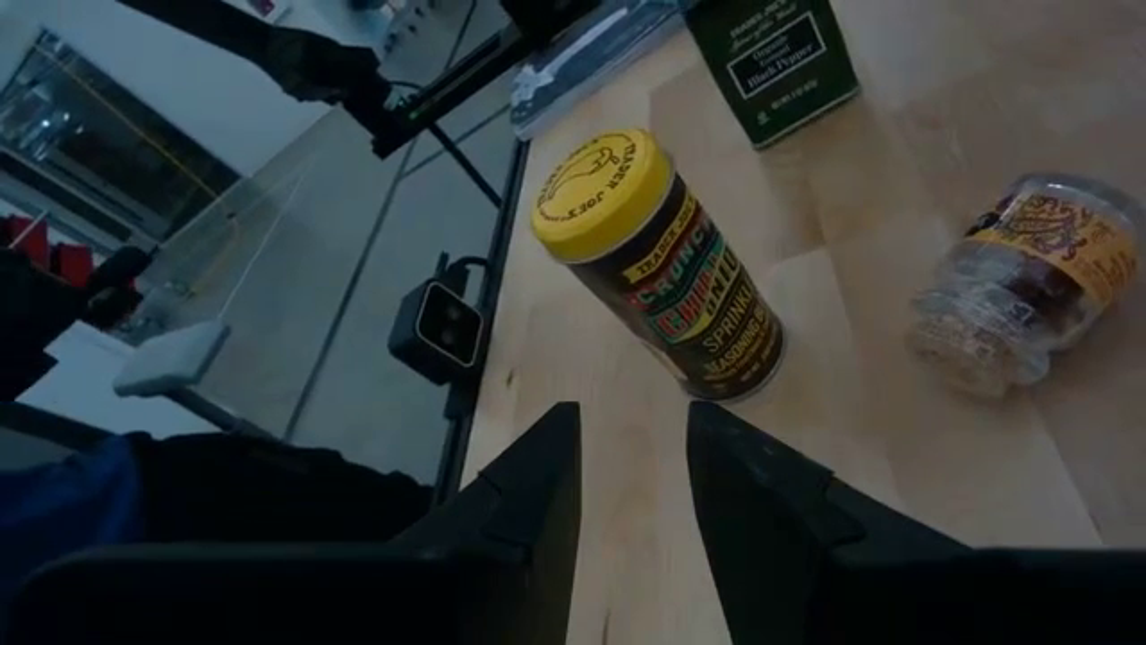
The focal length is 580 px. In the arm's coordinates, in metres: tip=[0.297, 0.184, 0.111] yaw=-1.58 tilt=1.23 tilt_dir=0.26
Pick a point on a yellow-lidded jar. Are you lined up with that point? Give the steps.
Yellow-lidded jar: pixel (654, 242)
Where the gripper would land if lowered straight down: (839, 605)
Error right in the image ≈ -0.001 m
Error up in the image ≈ 0.082 m
Image right, in the arm's axes = (cos(yaw), sin(yaw)) = (cos(-1.58), sin(-1.58)) = (-0.009, -1.000)
Image up, in the arm's axes = (-sin(yaw), cos(yaw)) = (1.000, -0.009)
Move = error right × image right + error up × image up = -0.001 × (-0.009, -1.000) + 0.082 × (1.000, -0.009) = (0.082, 0.000) m
Target = tip + move = (0.297, 0.184) + (0.082, 0.000) = (0.379, 0.184) m
Length of the move = √(0.082² + 0.000²) = 0.082 m
Lined up (within 0.02 m)? 0.082 ≥ 0.02, so no
